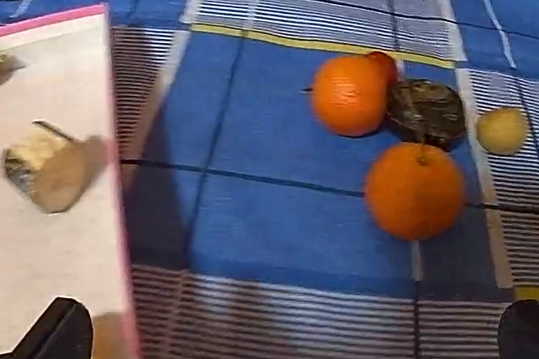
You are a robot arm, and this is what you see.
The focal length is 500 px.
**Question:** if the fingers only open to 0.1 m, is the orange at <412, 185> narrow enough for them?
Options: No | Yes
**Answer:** Yes

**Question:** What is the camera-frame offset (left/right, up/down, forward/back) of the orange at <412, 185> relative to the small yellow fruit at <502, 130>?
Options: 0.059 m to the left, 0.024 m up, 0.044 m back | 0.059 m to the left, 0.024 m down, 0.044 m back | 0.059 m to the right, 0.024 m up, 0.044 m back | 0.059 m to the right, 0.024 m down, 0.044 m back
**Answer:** 0.059 m to the left, 0.024 m down, 0.044 m back

